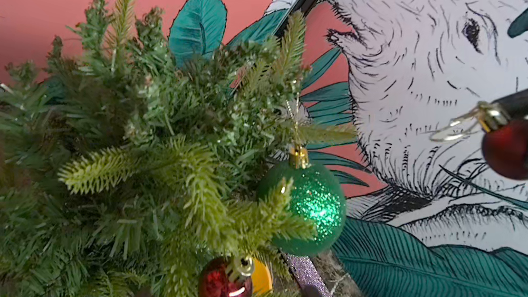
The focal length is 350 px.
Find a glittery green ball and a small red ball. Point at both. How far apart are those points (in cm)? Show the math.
Glittery green ball: at (316, 195), depth ≈ 21.0 cm
Small red ball: at (506, 143), depth ≈ 16.0 cm
Difference in the image plane ≈ 8.1 cm
Depth difference = 21.0 - 16.0 = 5.0 cm
Distance = √(difference in the image plane² + depth difference²) = √(8.1² + 5.0²) = 9.5 cm
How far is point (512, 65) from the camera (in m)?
0.607
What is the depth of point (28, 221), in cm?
19.4
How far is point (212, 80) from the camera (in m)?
0.208
